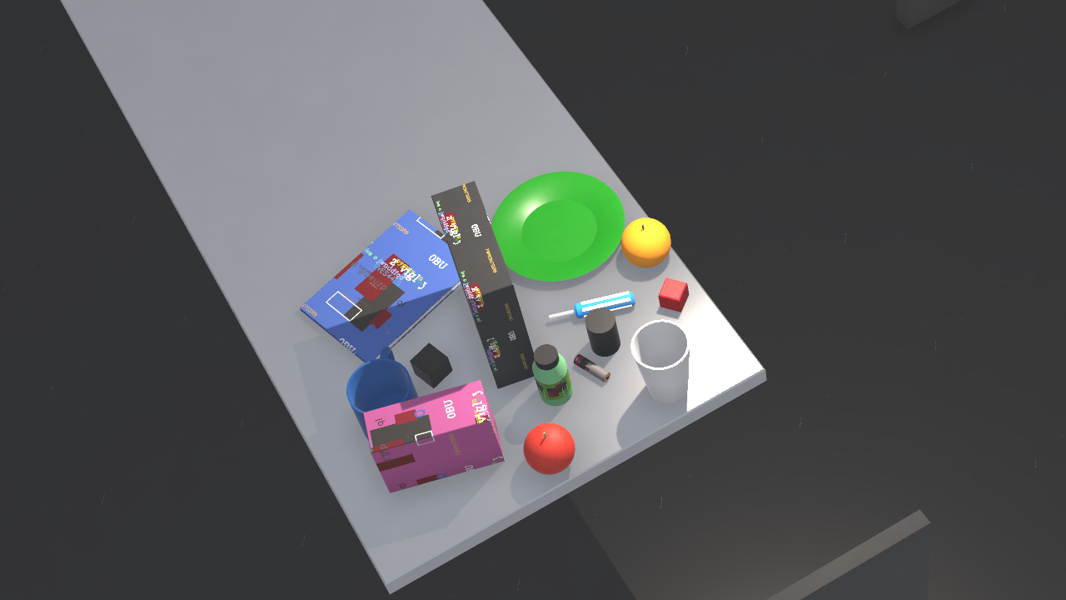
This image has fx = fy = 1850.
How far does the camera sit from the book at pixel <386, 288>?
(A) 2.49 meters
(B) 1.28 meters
(A)

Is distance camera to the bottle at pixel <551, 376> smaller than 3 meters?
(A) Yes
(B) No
(A)

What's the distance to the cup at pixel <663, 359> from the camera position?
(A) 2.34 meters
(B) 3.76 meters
(A)

